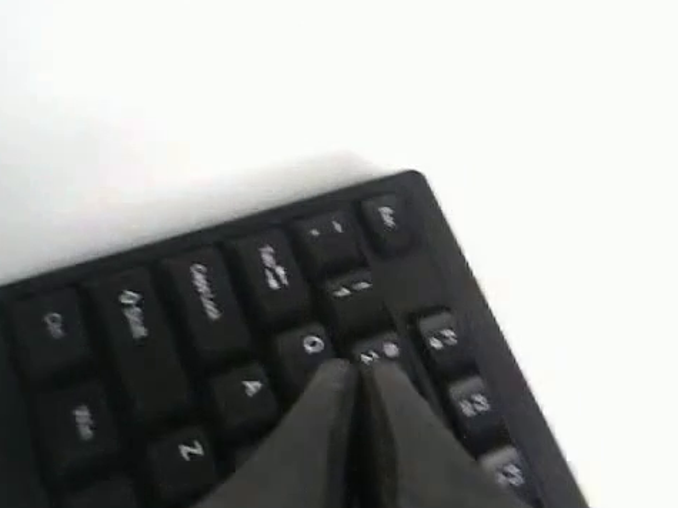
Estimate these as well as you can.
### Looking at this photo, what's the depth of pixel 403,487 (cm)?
7cm

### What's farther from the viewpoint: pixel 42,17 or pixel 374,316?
pixel 42,17

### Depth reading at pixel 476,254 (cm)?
23cm

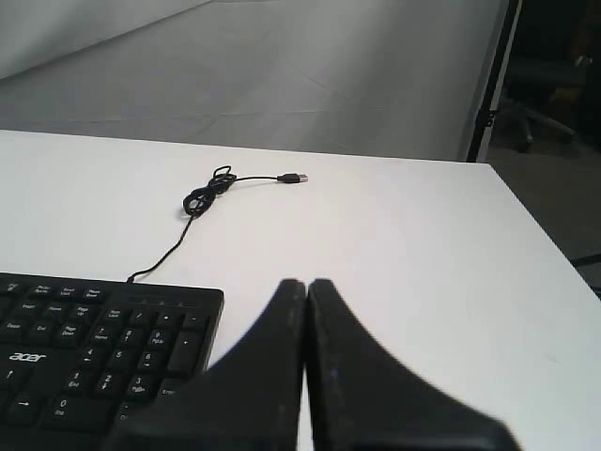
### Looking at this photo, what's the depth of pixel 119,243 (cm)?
46cm

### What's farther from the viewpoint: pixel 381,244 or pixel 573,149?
pixel 573,149

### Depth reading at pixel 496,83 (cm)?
99cm

